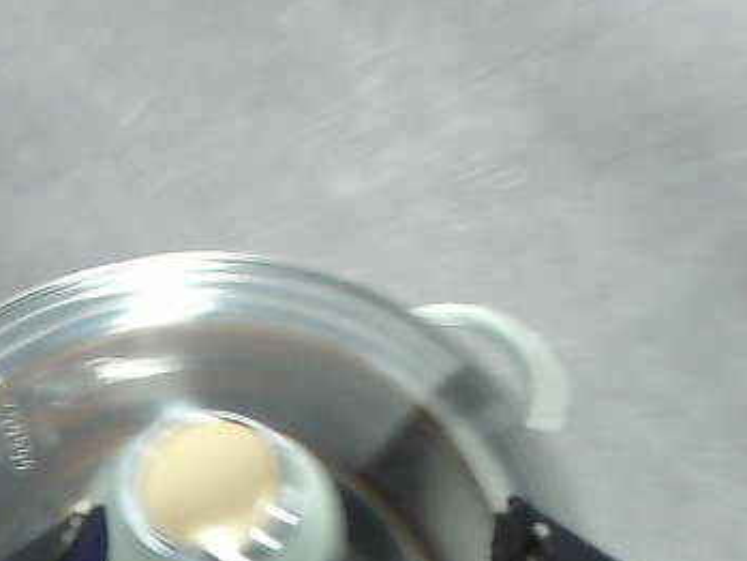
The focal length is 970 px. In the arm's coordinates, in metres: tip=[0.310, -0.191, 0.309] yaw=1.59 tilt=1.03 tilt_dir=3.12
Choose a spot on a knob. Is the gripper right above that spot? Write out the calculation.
Knob: pixel (221, 532)
Where the gripper would land: below the picture
Gap right in the picture ≈ -0.014 m
Gap up in the picture ≈ 0.051 m
Picture right, in the arm's axes = (cos(yaw), sin(yaw)) = (cos(1.59), sin(1.59)) = (-0.019, 1.000)
Picture up, in the arm's axes = (-sin(yaw), cos(yaw)) = (-1.000, -0.019)
Move = gap right · picture right + gap up · picture up = -0.014 · (-0.019, 1.000) + 0.051 · (-1.000, -0.019) = (-0.051, -0.015) m
Target = tip + move = (0.310, -0.191) + (-0.051, -0.015) = (0.259, -0.206) m
Distance to move = √((-0.051)² + (-0.015)²) = 0.053 m
Lined up (within 0.02 m)? 0.053 ≥ 0.02, so no
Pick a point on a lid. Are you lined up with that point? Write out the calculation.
Lid: pixel (9, 442)
Where the gripper would land: below the picture
Gap right in the picture ≈ -0.091 m
Gap up in the picture ≈ 0.121 m
Picture right, in the arm's axes = (cos(yaw), sin(yaw)) = (cos(1.59), sin(1.59)) = (-0.019, 1.000)
Picture up, in the arm's axes = (-sin(yaw), cos(yaw)) = (-1.000, -0.019)
Move = gap right · picture right + gap up · picture up = -0.091 · (-0.019, 1.000) + 0.121 · (-1.000, -0.019) = (-0.119, -0.093) m
Target = tip + move = (0.310, -0.191) + (-0.119, -0.093) = (0.191, -0.284) m
Distance to move = √((-0.119)² + (-0.093)²) = 0.151 m
Lined up (within 0.02 m)? 0.151 ≥ 0.02, so no
